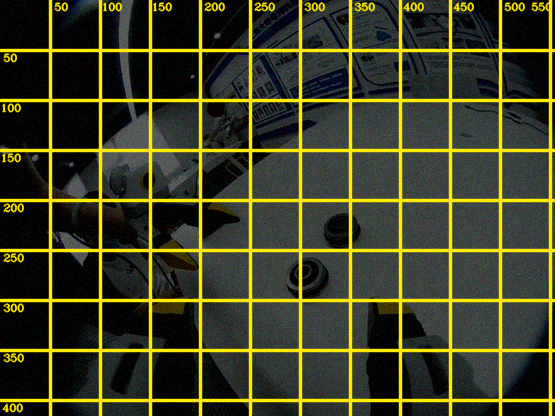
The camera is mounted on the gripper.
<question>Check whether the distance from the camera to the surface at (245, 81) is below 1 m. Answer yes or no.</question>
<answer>no</answer>
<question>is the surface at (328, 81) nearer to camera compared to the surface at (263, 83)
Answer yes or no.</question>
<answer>yes</answer>
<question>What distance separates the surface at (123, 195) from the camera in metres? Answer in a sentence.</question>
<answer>From the look of it, the surface at (123, 195) is 0.18 m from the camera.</answer>
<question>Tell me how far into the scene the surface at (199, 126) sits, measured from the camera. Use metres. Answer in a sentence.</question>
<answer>The distance between the lens and the surface at (199, 126) is 3.65 m.</answer>
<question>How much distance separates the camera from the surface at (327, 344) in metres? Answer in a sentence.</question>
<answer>Along the camera's viewing axis, the surface at (327, 344) is 0.12 m out.</answer>
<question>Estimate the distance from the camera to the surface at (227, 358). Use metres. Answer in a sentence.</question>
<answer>Relative to the camera, the surface at (227, 358) sits at a depth of 0.14 m.</answer>
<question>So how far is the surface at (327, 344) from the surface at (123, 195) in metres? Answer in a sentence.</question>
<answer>The real-world distance between the surface at (327, 344) and the surface at (123, 195) is approximately 0.29 m.</answer>
